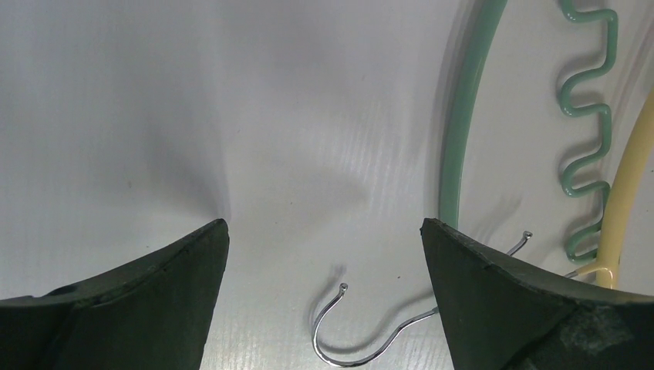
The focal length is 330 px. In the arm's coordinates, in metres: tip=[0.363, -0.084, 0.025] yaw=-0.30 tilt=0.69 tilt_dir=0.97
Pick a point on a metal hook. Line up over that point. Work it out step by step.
Metal hook: pixel (429, 314)
Spot straight below the gripper: (317, 214)
Error right in the picture ≈ 0.067 m
Error up in the picture ≈ -0.069 m
Picture right, in the arm's axes = (cos(yaw), sin(yaw)) = (cos(-0.30), sin(-0.30)) = (0.955, -0.296)
Picture up, in the arm's axes = (-sin(yaw), cos(yaw)) = (0.296, 0.955)
Move = error right × picture right + error up × picture up = 0.067 × (0.955, -0.296) + (-0.069) × (0.296, 0.955) = (0.044, -0.086) m
New position = tip + move = (0.363, -0.084) + (0.044, -0.086) = (0.407, -0.170) m
Length of the move = √(0.044² + (-0.086)²) = 0.097 m
Already lined up (within 0.02 m)? 0.097 ≥ 0.02, so no
